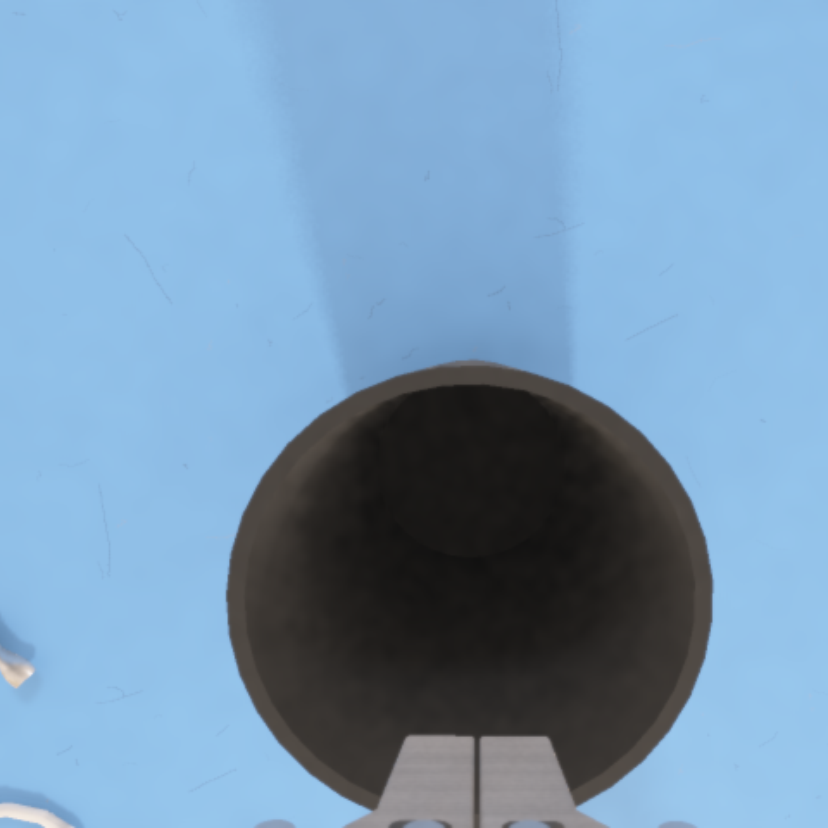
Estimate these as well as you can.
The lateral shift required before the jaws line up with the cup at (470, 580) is 0.2 centimeters to the left.
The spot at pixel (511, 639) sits 10.0 centimeters from the gripper's fingertips.
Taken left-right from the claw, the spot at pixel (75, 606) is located 11.1 centimeters to the left.
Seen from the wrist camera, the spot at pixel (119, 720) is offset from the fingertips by 10.0 centimeters to the left.
